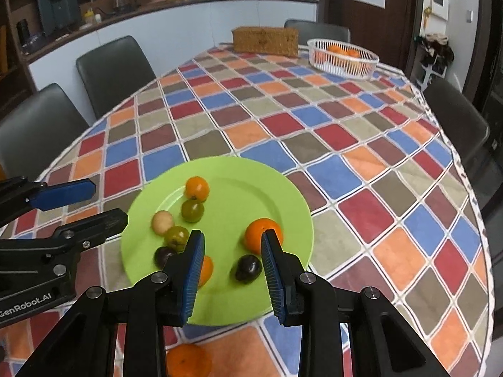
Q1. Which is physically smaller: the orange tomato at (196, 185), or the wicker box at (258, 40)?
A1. the orange tomato

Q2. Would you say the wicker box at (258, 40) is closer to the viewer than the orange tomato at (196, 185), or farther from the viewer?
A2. farther

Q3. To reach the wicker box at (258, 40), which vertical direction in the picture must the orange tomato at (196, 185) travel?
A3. up

